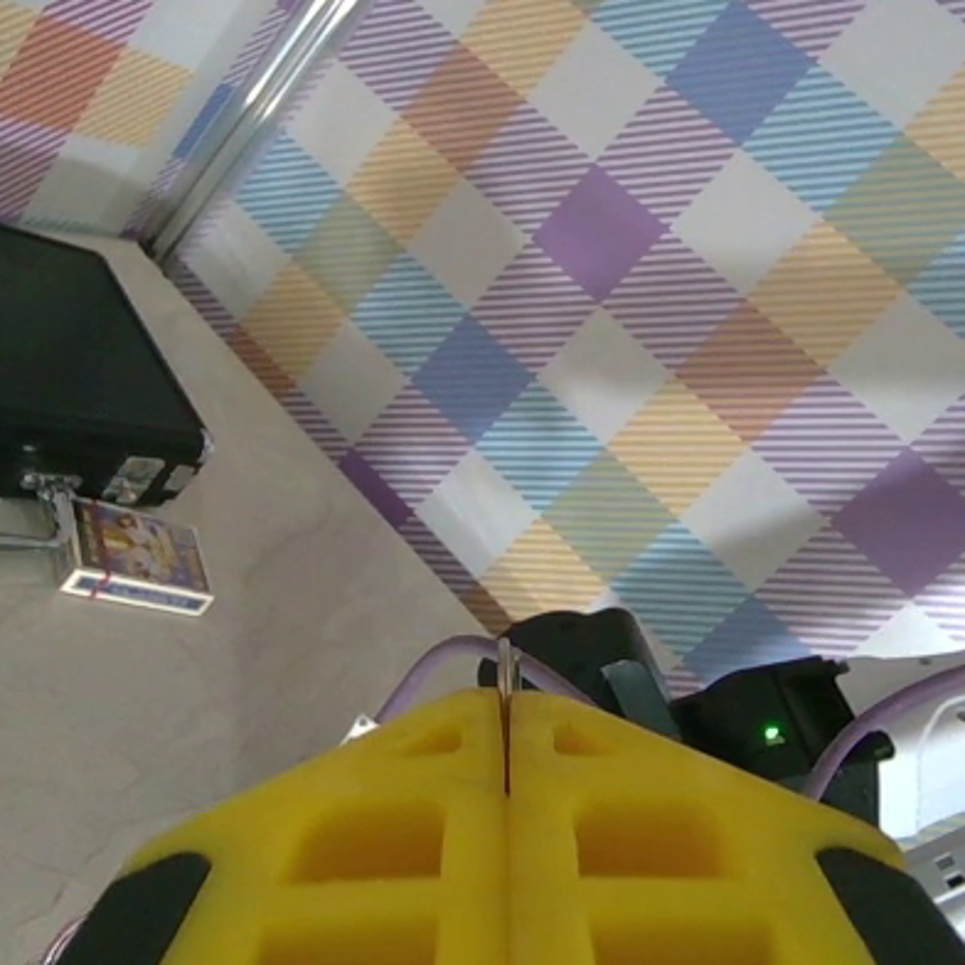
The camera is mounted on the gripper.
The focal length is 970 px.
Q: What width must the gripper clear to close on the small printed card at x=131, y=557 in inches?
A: I'd say 3.2 in.
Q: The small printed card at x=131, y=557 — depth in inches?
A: It's 21.7 in away.
